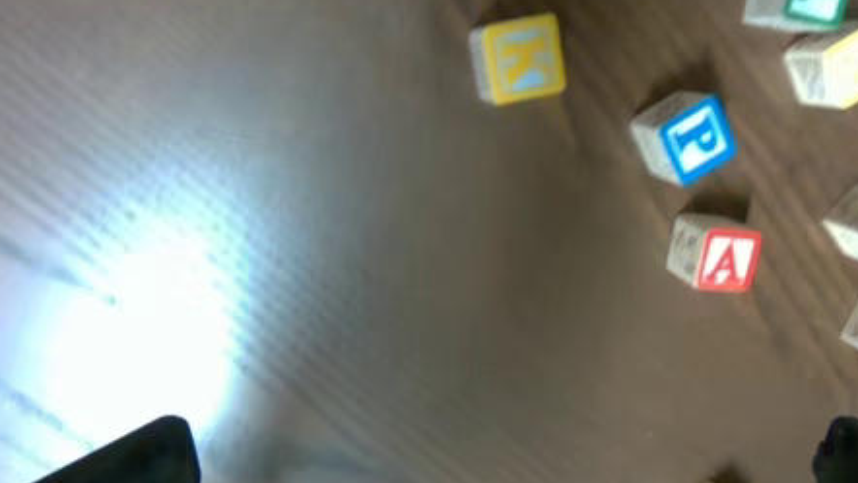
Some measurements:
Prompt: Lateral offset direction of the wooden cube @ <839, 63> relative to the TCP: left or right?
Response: right

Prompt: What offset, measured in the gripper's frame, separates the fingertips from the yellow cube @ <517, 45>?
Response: right 0.3 inches, up 1.2 inches and forward 7.2 inches

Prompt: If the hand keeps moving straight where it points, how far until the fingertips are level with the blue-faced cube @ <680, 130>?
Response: 7.6 inches

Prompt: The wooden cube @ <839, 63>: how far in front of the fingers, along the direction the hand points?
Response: 8.5 inches

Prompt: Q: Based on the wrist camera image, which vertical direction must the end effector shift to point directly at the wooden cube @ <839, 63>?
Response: up

